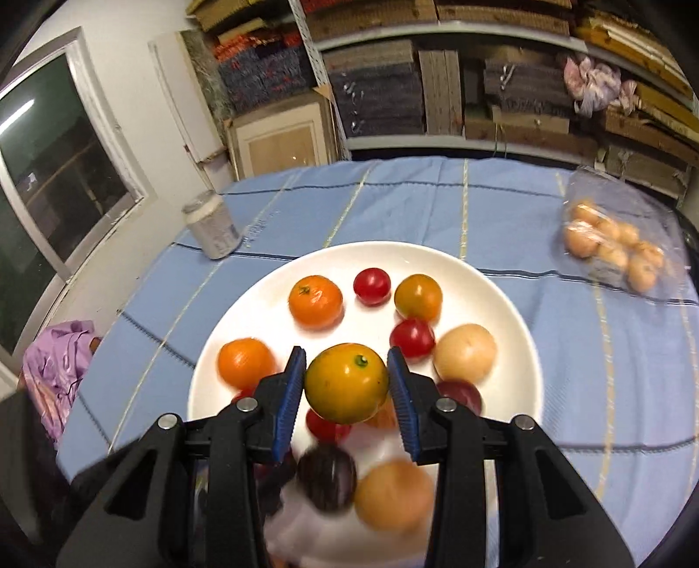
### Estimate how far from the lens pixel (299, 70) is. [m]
0.962 metres

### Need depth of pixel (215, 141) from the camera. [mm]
1219 millimetres

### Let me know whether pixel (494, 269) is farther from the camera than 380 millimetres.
nope

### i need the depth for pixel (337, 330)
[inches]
9.0 inches

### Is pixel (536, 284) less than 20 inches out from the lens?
yep

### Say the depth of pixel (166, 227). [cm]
111.9 centimetres

